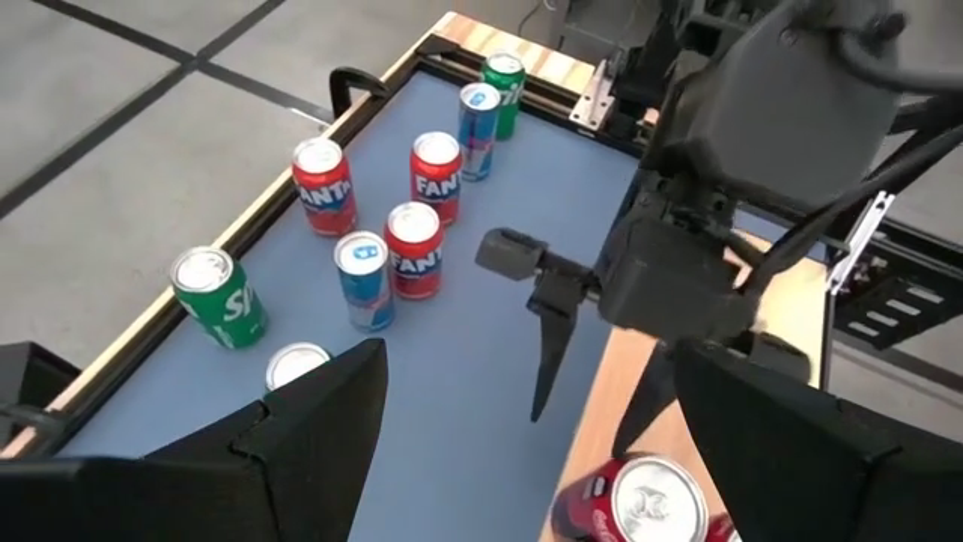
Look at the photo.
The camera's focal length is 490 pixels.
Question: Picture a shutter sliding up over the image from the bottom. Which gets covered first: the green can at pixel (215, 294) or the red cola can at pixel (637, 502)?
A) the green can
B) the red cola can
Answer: B

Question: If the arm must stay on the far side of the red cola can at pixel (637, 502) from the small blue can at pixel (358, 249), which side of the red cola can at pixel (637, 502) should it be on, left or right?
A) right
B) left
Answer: A

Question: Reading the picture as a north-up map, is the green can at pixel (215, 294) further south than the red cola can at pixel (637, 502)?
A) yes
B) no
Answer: B

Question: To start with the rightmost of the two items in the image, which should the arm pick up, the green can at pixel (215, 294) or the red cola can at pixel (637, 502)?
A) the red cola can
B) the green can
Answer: A

